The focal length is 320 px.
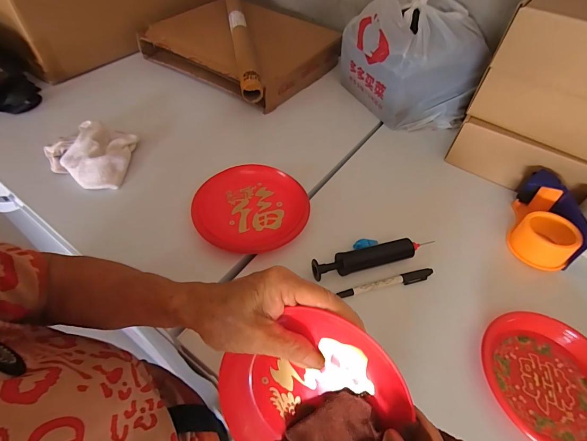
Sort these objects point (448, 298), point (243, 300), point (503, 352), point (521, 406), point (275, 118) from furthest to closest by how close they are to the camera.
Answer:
point (275, 118), point (448, 298), point (503, 352), point (521, 406), point (243, 300)

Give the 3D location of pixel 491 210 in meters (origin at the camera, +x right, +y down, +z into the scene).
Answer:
(0.323, -0.016, 0.524)

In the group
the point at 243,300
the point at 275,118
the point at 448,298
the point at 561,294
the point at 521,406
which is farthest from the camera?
the point at 275,118

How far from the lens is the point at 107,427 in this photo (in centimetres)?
24.7

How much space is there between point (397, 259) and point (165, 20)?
77.9 cm

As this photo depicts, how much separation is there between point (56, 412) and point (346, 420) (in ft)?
0.655

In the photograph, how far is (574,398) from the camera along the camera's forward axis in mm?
339

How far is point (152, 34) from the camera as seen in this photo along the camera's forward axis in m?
0.741

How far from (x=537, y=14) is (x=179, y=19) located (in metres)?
0.734

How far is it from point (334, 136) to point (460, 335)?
39.7 cm

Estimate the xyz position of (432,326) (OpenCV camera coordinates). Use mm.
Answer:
(173, 132, 400)

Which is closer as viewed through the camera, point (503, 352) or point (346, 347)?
point (346, 347)

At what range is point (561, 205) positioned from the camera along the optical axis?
481mm

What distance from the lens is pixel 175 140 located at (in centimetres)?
63.4

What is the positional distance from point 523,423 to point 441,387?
0.250 feet

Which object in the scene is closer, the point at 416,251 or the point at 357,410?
the point at 357,410

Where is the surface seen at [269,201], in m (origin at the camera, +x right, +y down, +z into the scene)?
(-0.037, -0.030, 0.491)

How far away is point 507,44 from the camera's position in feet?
1.484

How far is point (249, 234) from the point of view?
452 mm

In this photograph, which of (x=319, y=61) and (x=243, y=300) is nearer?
(x=243, y=300)

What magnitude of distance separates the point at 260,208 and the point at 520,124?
1.427 feet

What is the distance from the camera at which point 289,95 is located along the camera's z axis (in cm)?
68.5

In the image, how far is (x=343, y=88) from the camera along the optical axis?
75.8 cm
